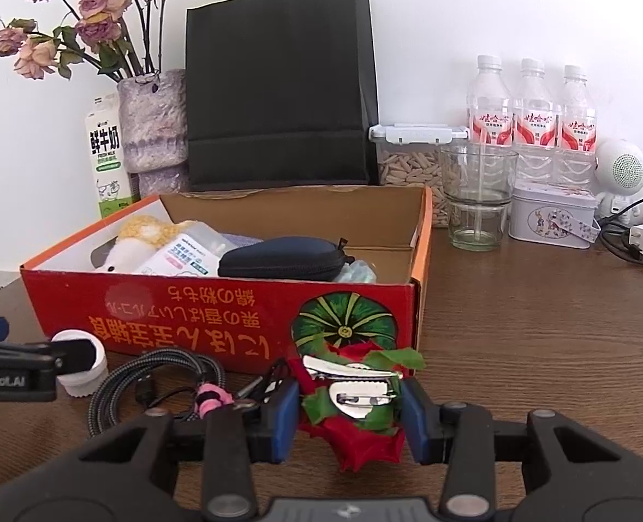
[request] distance from camera to pixel (289, 99)? Tell me briefly.
[reply] It's 47.9 centimeters away.
[request] Does pixel (126, 288) appear deeper in the image than pixel (536, 13)?
[reply] Nope
[request] Depth reading at pixel (246, 184)? Tell me briefly.
[reply] Somewhere near 53.9 centimeters.
